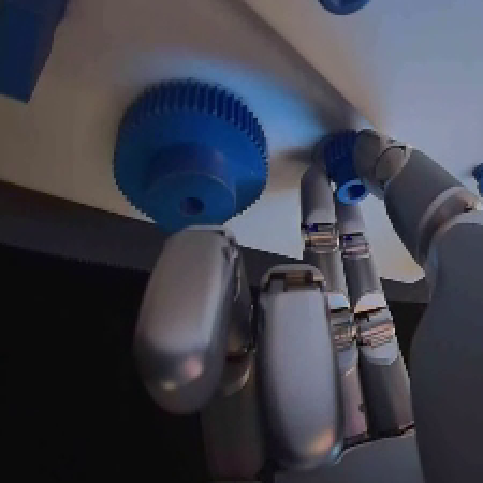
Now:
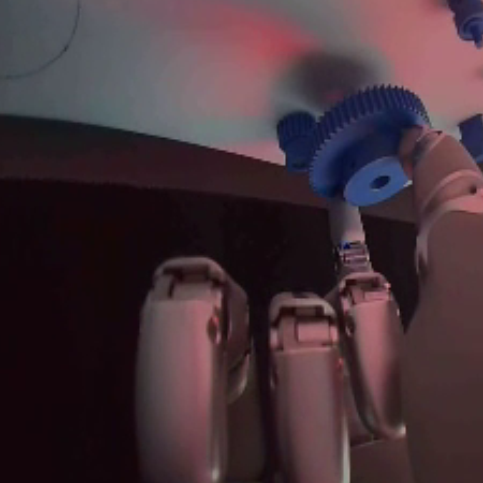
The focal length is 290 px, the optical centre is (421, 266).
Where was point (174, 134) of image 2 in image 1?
[281, 247]
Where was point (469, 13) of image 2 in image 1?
out of view
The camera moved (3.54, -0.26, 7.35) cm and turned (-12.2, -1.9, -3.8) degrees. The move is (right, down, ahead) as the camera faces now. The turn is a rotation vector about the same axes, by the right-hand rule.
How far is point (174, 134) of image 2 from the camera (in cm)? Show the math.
In image 1: (281, 247)
Lens distortion: too large to triangulate
Depth ≈ 10.7 cm
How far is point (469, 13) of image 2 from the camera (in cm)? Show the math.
In image 1: out of view, so can't triangulate
Depth ≈ 9.1 cm
